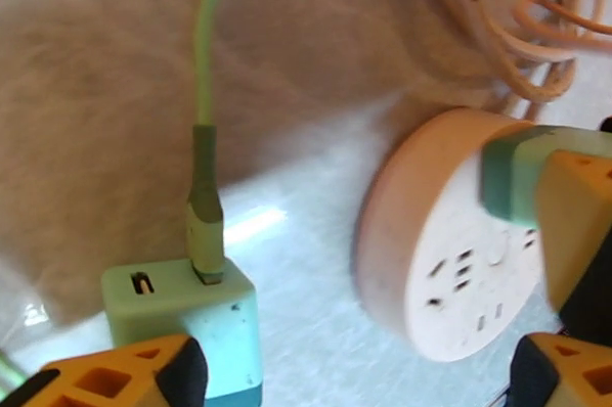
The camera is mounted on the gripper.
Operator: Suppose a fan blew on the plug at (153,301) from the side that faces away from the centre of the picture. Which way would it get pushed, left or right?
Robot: right
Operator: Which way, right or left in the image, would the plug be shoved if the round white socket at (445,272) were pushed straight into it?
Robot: left
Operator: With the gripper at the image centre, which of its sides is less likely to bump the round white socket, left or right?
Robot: left
